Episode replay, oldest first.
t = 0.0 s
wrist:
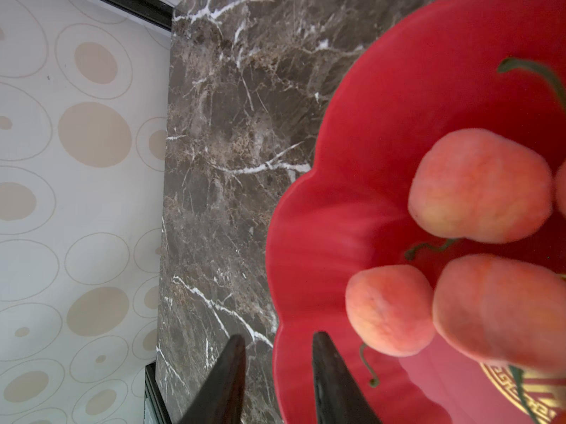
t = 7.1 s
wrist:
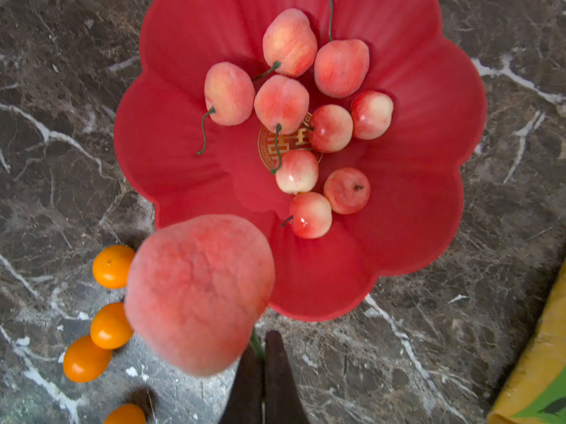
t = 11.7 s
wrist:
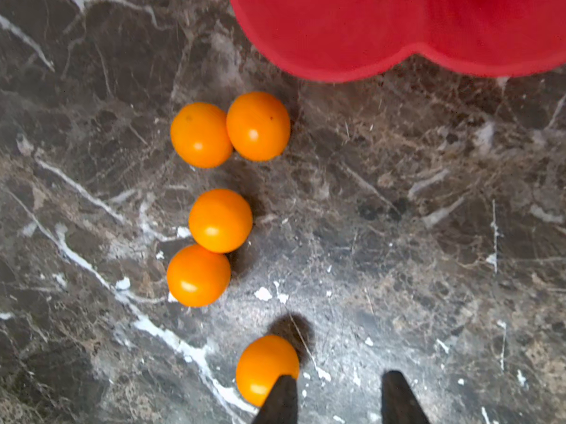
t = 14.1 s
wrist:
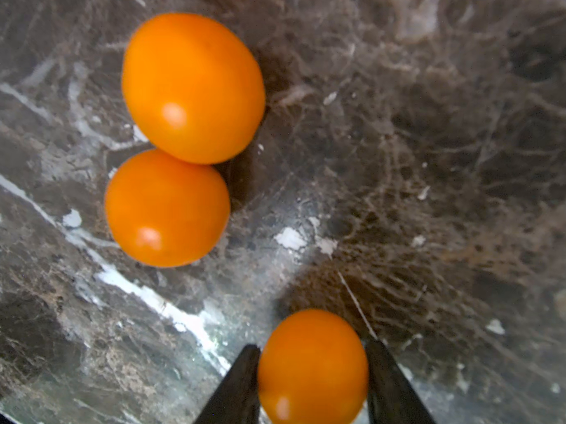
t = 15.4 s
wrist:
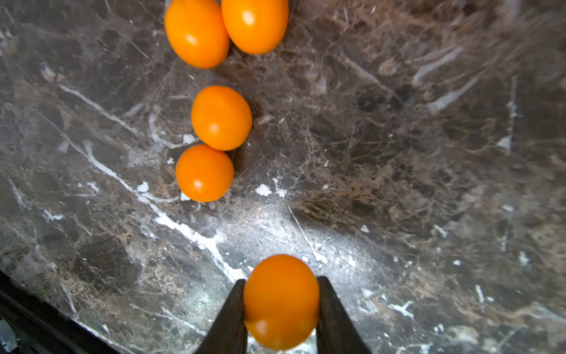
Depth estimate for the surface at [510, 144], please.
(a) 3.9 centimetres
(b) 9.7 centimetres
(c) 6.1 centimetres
(b) 9.7 centimetres
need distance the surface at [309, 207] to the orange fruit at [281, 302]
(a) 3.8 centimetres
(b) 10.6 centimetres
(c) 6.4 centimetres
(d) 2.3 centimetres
(c) 6.4 centimetres
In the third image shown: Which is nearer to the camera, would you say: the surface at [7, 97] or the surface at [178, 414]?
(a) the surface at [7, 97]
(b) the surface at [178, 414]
(b) the surface at [178, 414]
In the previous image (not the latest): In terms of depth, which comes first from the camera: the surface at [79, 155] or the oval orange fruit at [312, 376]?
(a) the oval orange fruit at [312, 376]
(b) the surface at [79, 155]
(a) the oval orange fruit at [312, 376]
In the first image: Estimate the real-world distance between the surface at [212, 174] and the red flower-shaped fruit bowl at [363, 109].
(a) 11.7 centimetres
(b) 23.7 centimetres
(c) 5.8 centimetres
(b) 23.7 centimetres
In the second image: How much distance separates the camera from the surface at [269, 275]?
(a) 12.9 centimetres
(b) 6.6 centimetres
(b) 6.6 centimetres
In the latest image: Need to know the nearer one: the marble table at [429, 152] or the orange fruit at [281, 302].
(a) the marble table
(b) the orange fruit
(b) the orange fruit
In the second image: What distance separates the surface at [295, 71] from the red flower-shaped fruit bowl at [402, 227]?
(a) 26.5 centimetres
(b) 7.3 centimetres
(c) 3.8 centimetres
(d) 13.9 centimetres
(d) 13.9 centimetres
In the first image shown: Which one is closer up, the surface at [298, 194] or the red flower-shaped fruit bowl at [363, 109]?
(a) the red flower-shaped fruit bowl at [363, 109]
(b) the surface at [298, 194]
(a) the red flower-shaped fruit bowl at [363, 109]
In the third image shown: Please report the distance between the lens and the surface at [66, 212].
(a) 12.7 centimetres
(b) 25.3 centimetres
(b) 25.3 centimetres
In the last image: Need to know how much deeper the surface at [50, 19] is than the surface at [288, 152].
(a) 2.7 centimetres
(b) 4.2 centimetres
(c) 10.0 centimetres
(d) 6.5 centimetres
(a) 2.7 centimetres
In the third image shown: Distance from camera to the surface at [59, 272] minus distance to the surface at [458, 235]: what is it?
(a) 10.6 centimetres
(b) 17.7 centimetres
(a) 10.6 centimetres
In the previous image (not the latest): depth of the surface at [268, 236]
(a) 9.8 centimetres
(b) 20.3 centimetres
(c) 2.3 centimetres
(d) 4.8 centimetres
(a) 9.8 centimetres
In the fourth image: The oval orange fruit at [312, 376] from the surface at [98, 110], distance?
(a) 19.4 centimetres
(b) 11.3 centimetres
(b) 11.3 centimetres
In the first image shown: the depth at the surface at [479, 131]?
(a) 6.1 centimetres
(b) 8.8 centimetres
(b) 8.8 centimetres
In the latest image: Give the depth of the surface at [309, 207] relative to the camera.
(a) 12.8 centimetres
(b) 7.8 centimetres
(a) 12.8 centimetres
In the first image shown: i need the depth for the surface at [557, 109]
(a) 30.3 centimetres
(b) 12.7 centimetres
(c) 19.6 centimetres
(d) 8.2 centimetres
(d) 8.2 centimetres
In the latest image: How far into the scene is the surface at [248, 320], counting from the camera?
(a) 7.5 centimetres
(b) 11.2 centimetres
(a) 7.5 centimetres
